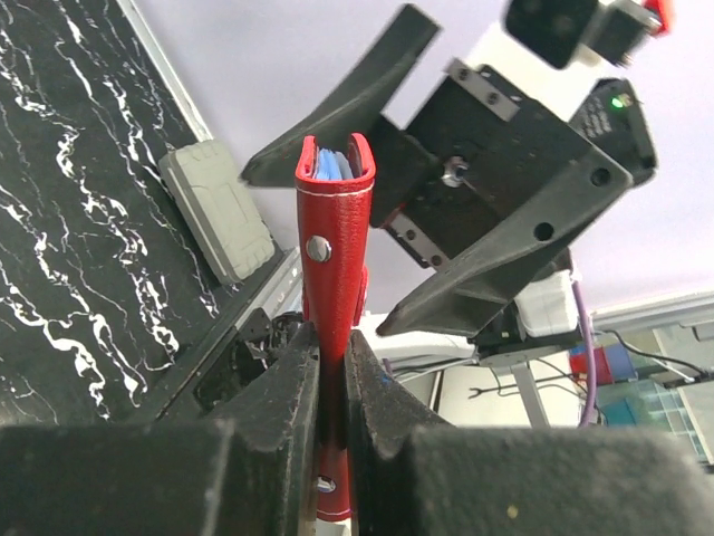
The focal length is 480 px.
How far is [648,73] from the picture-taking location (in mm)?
645

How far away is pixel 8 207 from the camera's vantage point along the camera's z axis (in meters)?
0.460

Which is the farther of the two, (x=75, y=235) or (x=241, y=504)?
(x=75, y=235)

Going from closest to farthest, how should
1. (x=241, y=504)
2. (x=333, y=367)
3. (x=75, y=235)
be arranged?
(x=241, y=504) → (x=333, y=367) → (x=75, y=235)

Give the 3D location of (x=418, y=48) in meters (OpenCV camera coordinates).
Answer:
(0.030, -0.106, 0.234)

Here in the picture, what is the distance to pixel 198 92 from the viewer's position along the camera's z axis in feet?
2.649

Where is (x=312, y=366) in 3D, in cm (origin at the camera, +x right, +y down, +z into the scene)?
(-1.0, 2.1, 10.3)

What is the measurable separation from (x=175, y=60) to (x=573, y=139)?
2.476 ft

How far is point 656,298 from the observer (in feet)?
2.584

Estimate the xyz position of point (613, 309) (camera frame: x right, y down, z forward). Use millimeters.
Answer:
(423, 69, 810)

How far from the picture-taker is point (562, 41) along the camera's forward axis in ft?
0.728

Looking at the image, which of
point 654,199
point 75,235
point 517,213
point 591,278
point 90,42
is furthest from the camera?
point 591,278

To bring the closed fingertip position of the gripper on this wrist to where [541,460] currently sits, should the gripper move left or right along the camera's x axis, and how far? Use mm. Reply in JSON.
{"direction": "right", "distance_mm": 20}

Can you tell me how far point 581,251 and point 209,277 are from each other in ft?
1.914

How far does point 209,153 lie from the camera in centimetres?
69.4

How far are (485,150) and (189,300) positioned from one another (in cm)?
50.5

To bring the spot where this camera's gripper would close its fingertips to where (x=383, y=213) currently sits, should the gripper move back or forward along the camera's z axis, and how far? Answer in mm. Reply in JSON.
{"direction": "forward", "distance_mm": 115}

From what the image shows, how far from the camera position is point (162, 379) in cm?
56.8

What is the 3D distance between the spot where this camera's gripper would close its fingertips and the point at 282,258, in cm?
75.4

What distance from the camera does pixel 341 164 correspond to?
0.116 m

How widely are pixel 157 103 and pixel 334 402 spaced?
69.4cm

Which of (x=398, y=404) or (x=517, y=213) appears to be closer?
(x=398, y=404)

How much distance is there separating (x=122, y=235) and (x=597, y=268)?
71.0 centimetres

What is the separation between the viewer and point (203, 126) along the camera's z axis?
31.54 inches

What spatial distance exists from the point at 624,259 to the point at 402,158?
0.655 meters

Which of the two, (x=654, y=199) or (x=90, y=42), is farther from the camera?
(x=654, y=199)

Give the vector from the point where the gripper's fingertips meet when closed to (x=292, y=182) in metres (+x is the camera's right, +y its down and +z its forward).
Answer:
(-0.023, -0.061, 0.088)
